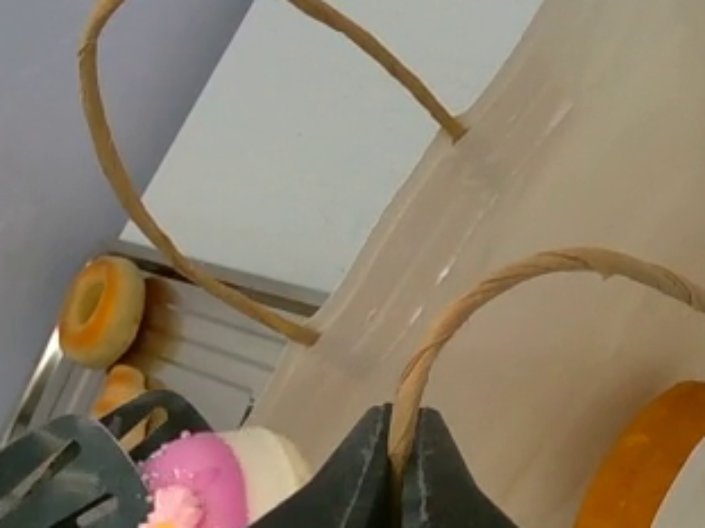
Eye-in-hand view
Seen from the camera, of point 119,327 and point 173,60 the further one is point 173,60.
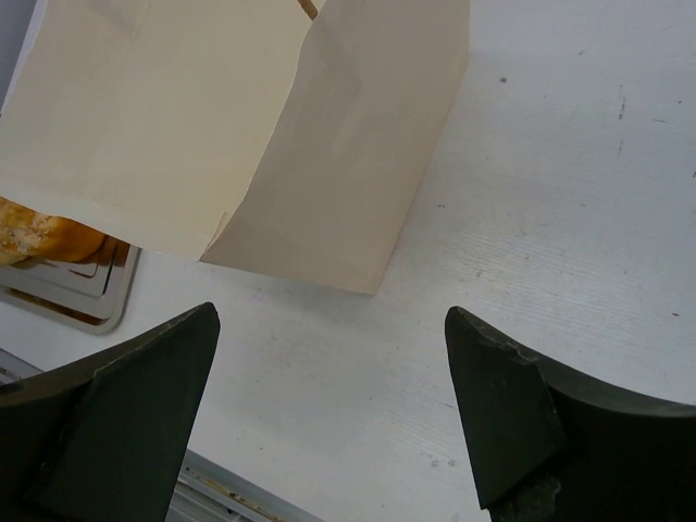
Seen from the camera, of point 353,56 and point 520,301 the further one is point 520,301.
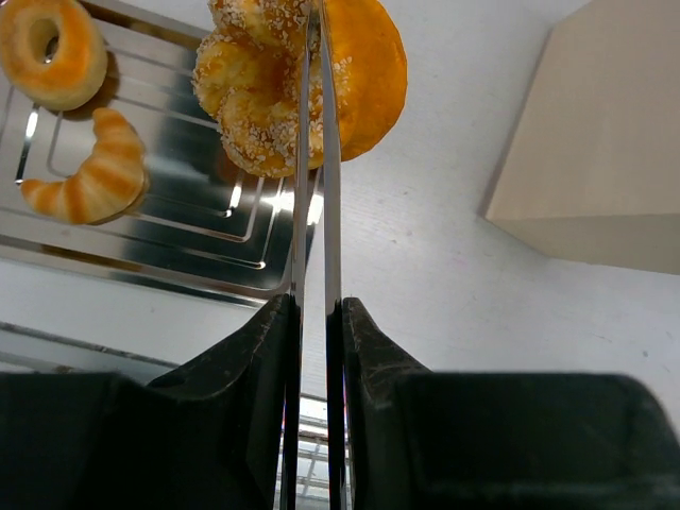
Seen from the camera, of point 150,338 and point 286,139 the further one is point 150,338.
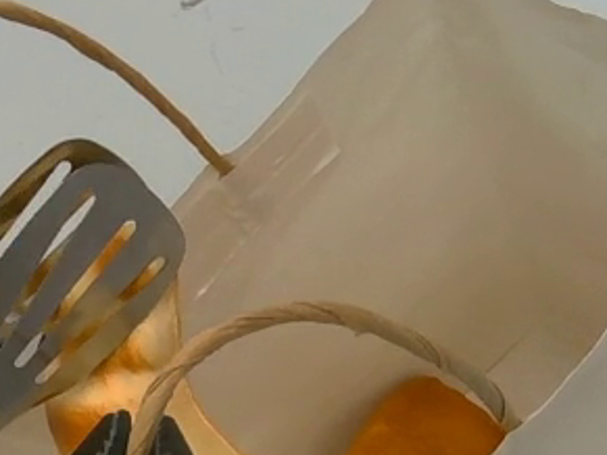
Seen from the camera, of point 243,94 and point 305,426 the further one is point 243,94.
